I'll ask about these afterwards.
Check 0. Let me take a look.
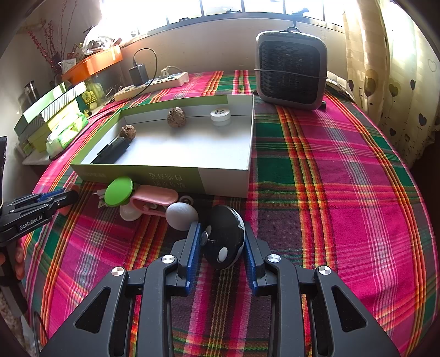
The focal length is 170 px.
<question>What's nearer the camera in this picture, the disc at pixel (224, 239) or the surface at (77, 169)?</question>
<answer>The disc at pixel (224, 239).</answer>
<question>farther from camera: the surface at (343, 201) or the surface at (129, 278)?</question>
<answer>The surface at (343, 201).</answer>
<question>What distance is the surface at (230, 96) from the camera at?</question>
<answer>215 mm.</answer>
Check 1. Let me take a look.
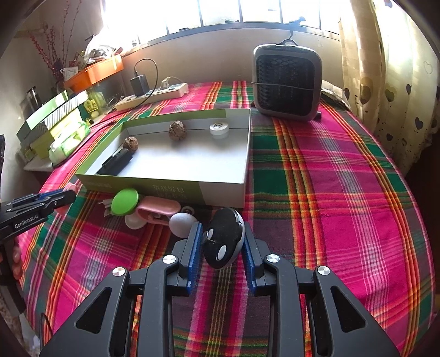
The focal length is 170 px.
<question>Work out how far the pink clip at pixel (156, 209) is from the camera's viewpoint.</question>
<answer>144 mm.</answer>
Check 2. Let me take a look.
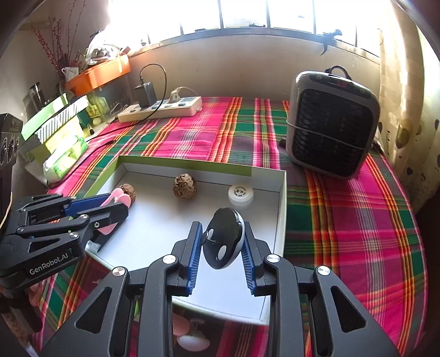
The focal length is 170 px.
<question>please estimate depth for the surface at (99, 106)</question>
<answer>441 mm.</answer>
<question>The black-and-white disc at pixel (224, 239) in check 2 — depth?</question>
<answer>99 mm.</answer>
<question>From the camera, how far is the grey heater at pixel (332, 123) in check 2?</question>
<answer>151 mm.</answer>
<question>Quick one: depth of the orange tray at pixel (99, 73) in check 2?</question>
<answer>351 mm.</answer>
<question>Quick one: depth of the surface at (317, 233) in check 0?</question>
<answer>117 mm.</answer>
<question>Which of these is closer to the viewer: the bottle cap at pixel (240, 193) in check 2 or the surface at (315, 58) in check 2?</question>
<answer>The bottle cap at pixel (240, 193) in check 2.</answer>
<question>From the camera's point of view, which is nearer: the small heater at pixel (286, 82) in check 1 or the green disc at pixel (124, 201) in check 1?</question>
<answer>The green disc.</answer>
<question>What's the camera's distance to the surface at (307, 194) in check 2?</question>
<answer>191 mm.</answer>
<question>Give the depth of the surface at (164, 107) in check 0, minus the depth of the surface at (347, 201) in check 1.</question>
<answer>100 mm.</answer>
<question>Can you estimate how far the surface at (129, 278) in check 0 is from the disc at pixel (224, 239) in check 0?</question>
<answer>60 mm.</answer>
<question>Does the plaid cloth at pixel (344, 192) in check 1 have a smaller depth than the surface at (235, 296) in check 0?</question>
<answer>Nope.</answer>
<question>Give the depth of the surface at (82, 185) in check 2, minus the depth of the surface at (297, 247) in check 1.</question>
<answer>126 mm.</answer>
